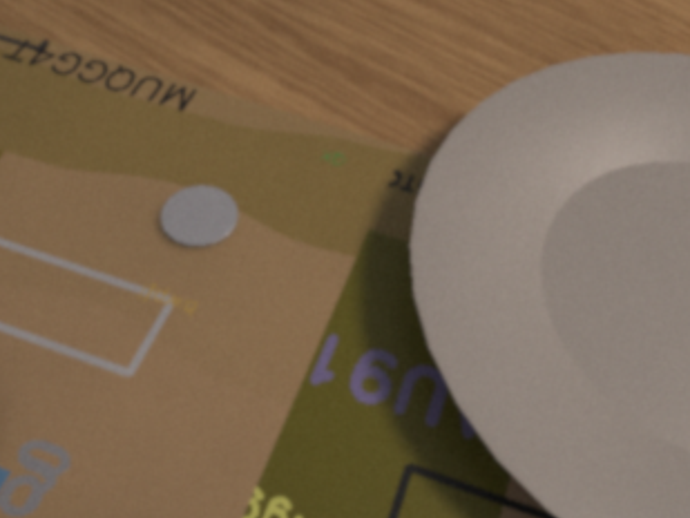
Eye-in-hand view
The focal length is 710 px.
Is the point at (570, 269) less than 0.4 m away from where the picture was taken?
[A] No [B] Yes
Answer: [B] Yes
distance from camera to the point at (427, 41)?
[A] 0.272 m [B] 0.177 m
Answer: [A] 0.272 m
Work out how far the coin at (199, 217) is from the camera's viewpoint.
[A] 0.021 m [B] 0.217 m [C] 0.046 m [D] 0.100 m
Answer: [B] 0.217 m
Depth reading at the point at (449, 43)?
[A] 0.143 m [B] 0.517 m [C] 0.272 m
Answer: [C] 0.272 m
